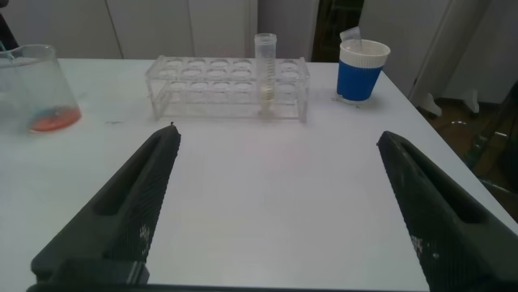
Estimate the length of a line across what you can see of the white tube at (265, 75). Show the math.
True size ≈ 12.1 cm
Edge pixels: (265, 33), (265, 115)
Size in the image = 115 - 33 = 82 px
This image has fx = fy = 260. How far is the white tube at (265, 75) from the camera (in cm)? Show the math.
Depth = focal length · true size / size in the image = 260 · 12.1 / 82 = 38.4 cm
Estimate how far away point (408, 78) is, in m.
1.525
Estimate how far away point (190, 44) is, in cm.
134.0
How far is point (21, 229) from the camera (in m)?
0.263
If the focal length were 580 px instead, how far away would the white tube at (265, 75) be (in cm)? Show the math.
Depth = focal length · true size / size in the image = 580 · 12.1 / 82 = 85.6 cm
